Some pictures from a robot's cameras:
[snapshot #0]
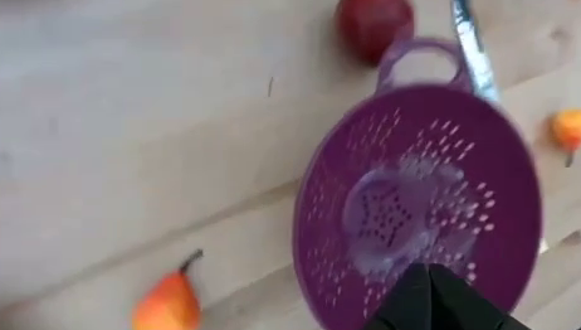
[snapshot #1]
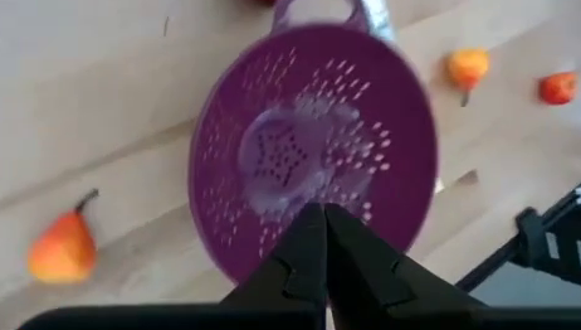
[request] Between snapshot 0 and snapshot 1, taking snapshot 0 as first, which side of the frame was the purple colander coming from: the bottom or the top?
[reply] the bottom
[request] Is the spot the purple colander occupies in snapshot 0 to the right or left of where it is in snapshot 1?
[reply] right
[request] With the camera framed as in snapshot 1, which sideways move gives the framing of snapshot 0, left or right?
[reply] left
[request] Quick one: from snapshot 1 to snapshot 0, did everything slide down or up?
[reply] down
